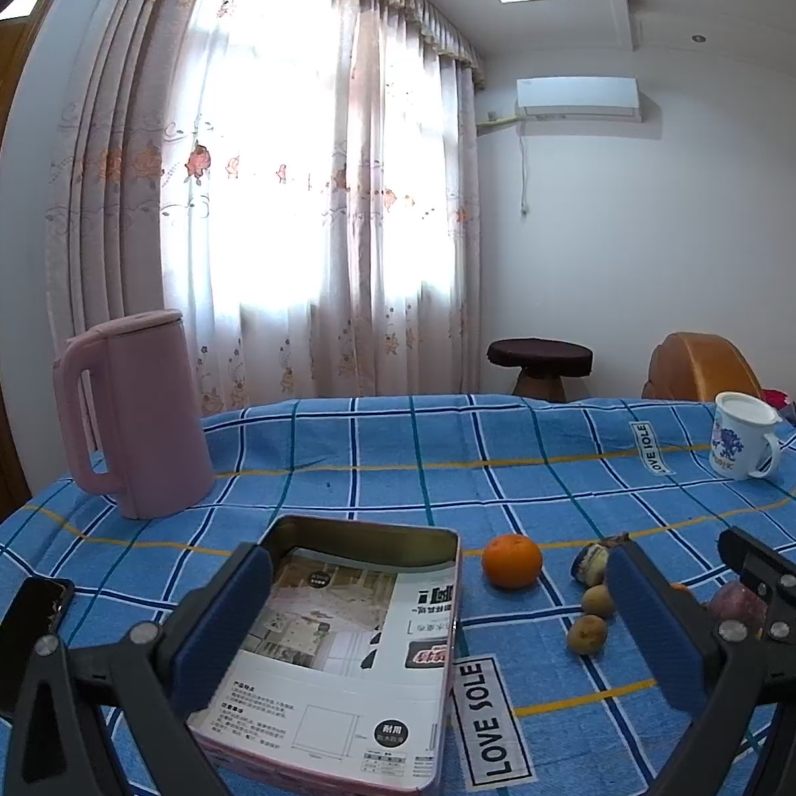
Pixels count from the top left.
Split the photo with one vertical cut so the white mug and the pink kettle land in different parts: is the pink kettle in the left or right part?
left
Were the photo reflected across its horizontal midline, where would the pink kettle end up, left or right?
left
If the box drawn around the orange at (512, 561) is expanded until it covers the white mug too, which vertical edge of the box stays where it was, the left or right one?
left
